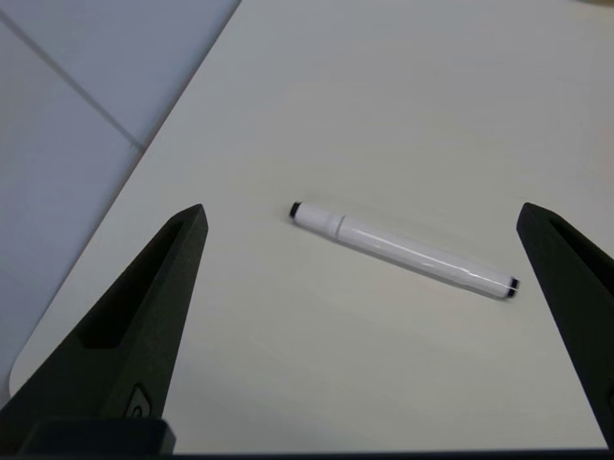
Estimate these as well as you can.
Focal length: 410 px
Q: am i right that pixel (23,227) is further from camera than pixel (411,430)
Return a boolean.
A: true
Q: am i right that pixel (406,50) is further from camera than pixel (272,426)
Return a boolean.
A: true
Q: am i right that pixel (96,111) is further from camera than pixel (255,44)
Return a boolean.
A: false
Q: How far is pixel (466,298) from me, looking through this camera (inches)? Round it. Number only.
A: 10
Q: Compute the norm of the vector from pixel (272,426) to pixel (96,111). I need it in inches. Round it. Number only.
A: 10
